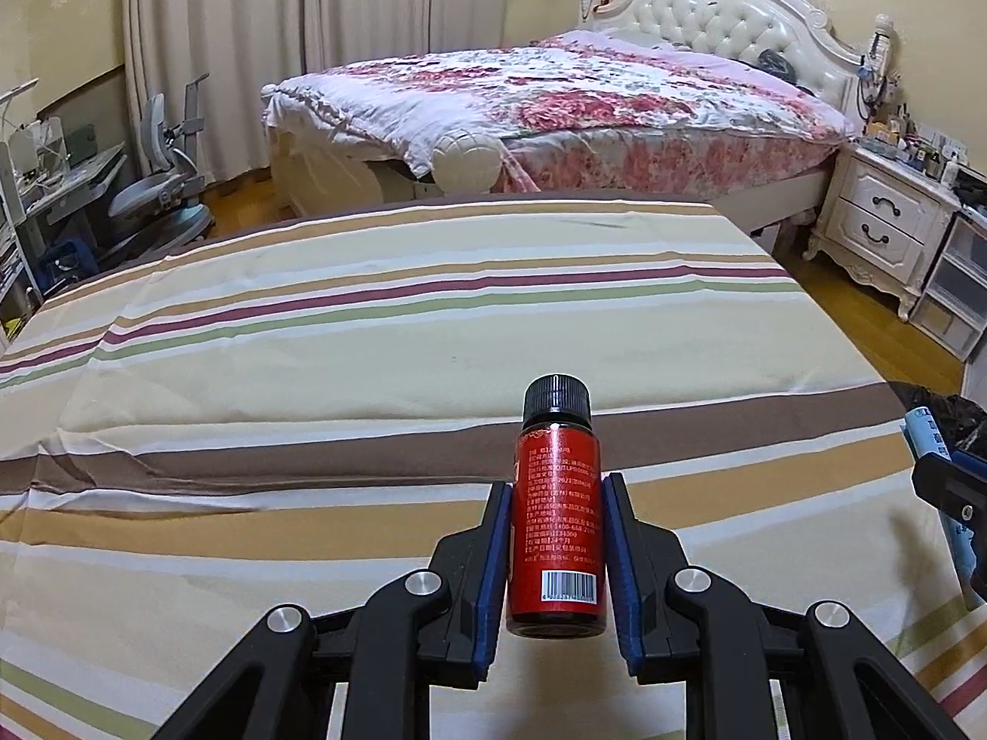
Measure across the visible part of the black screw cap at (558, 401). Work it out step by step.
Physical size ≈ 1.7 cm
Edge pixels: (525, 400), (589, 402)
Size in the image = sqrt((589 - 525)^2 + (402 - 400)^2) = 64 px
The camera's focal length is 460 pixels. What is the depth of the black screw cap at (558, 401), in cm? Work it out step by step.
Distance from the camera = focal length * physical size / size in the image = 460 * 1.7 / 64 = 12.2 cm
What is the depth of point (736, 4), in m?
1.580
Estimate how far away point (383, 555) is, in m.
0.152
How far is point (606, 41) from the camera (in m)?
1.883
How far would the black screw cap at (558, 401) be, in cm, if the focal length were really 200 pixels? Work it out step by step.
Distance from the camera = focal length * physical size / size in the image = 200 * 1.7 / 64 = 5.3 cm
